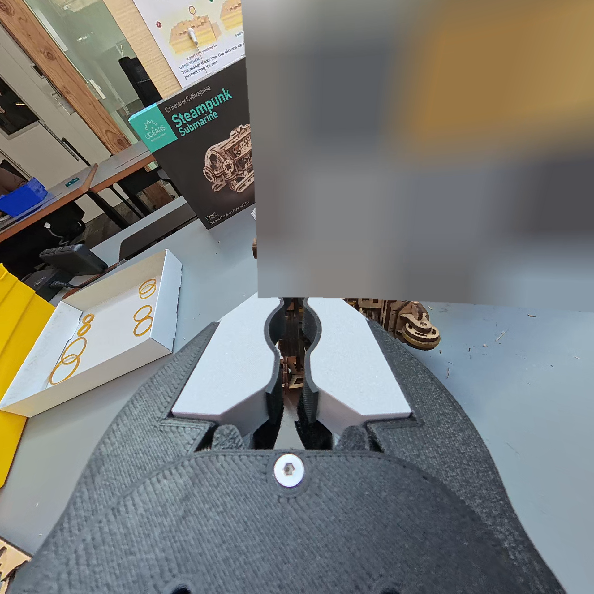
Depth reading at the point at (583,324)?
Maybe 16.1 centimetres.
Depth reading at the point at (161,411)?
Maybe 6.5 centimetres.
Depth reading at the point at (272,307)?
Maybe 10.4 centimetres.
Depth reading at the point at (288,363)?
Maybe 16.6 centimetres.
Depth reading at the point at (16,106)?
Maybe 294.3 centimetres.
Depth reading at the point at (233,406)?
Maybe 6.6 centimetres.
